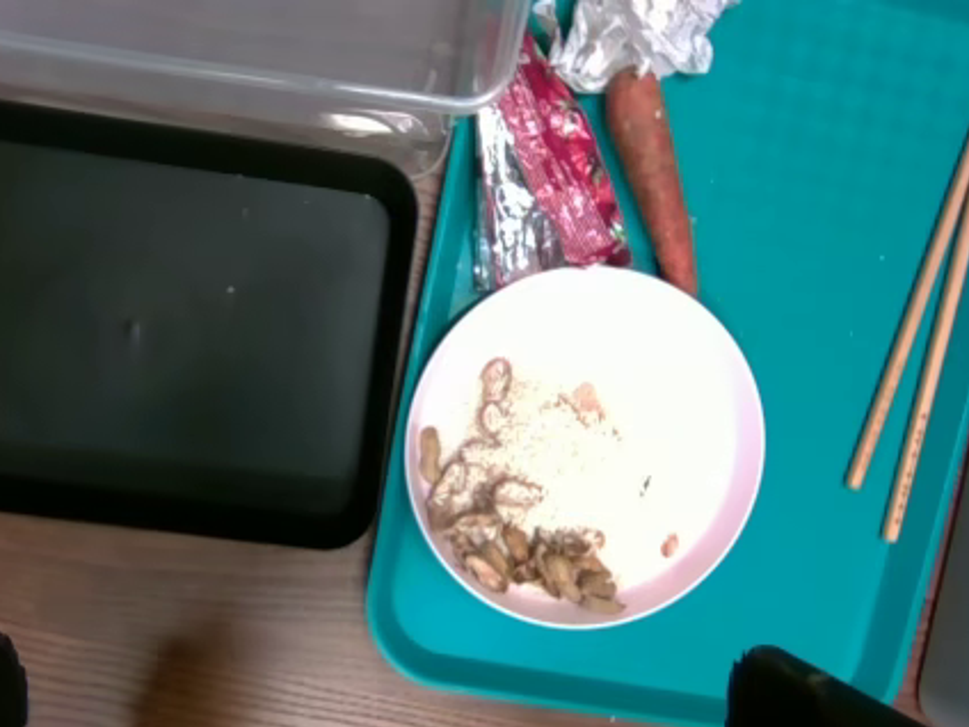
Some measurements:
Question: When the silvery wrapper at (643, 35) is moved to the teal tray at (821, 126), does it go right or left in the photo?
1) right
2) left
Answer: 1)

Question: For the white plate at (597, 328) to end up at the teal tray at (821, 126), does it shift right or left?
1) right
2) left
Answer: 1)

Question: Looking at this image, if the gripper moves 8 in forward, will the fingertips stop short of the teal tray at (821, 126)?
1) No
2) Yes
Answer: 2)

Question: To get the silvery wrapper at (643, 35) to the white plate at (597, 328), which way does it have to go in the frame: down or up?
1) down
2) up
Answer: 1)

